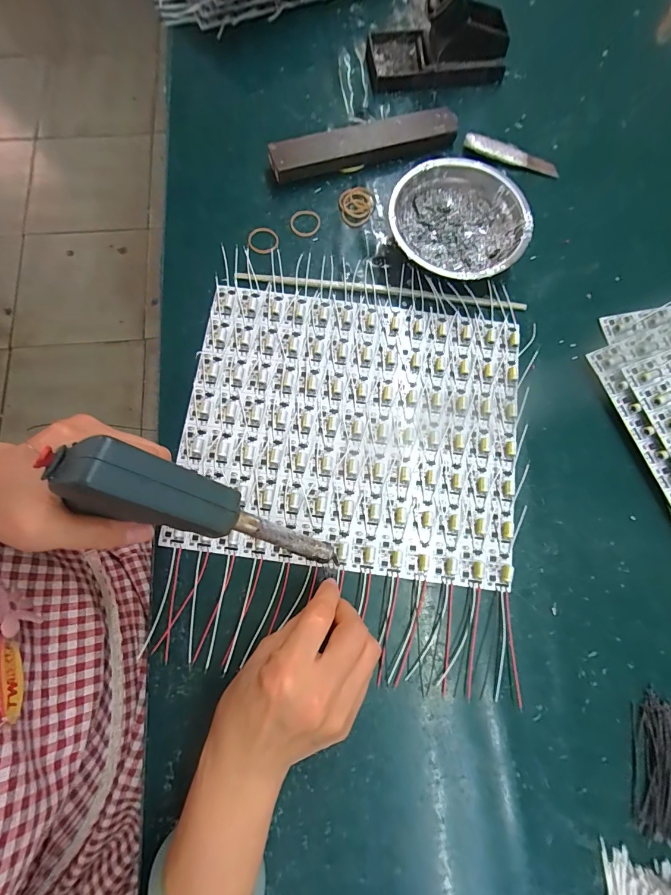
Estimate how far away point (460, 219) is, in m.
0.325
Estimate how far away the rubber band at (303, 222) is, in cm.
36.8
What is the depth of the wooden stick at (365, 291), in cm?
34.8
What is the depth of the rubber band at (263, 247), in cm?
36.4
